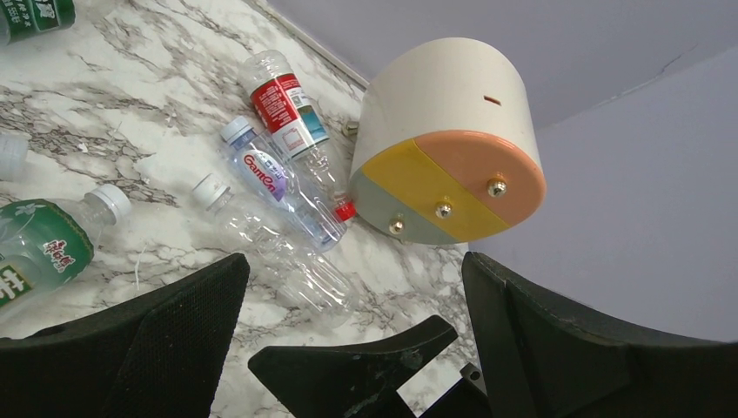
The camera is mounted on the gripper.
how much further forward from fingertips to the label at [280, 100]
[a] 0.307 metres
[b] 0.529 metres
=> a
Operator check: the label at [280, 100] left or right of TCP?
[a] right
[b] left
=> b
